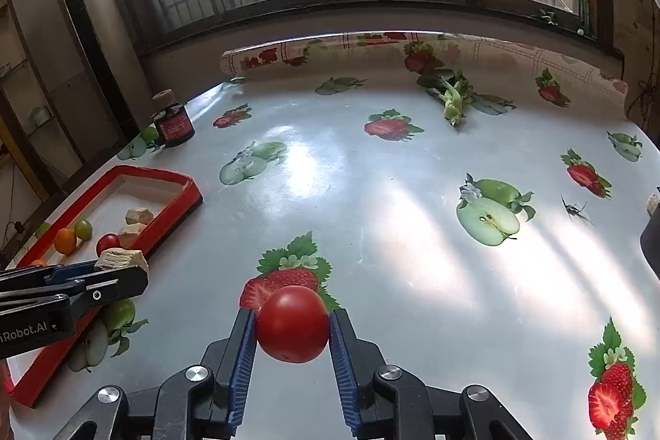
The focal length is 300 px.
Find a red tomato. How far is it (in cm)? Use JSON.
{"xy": [292, 325], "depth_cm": 11.1}
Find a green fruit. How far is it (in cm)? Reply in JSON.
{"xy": [486, 219], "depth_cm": 21.4}
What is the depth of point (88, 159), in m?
1.74
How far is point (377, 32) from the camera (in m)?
0.42
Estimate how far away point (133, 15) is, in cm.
143.6
